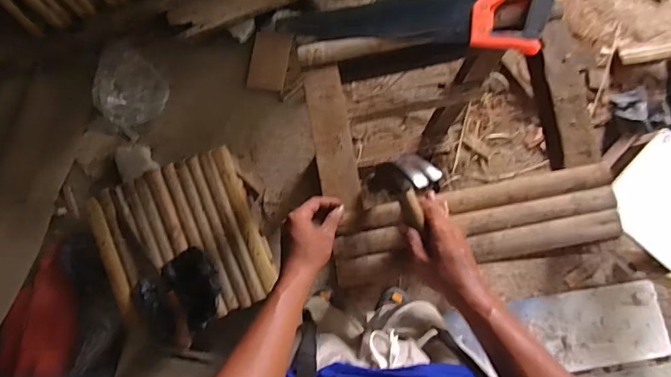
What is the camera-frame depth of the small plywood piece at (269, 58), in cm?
149.0
